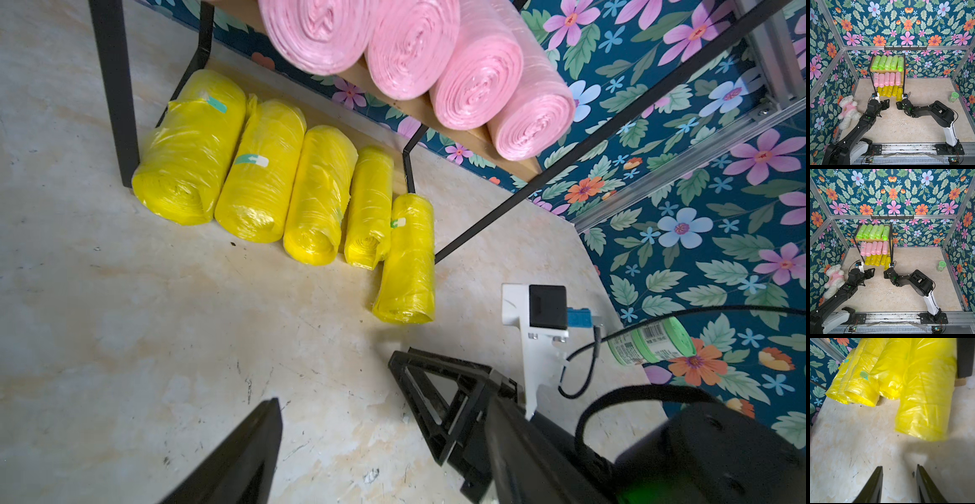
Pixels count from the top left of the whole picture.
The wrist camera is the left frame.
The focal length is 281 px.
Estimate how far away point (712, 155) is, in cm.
60.8
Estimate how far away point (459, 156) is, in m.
0.599
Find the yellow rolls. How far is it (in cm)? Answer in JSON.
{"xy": [261, 170], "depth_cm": 23.6}
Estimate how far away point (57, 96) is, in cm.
23.3
